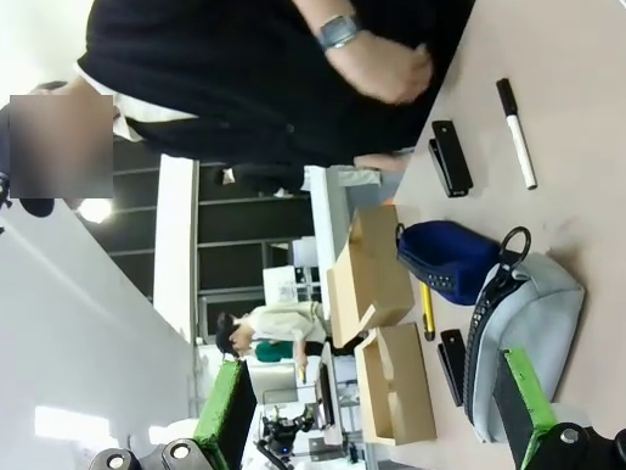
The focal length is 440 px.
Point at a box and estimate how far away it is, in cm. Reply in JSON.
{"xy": [396, 407], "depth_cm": 81.9}
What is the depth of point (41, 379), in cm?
207.4
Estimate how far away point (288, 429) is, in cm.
118.9
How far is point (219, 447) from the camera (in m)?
0.101
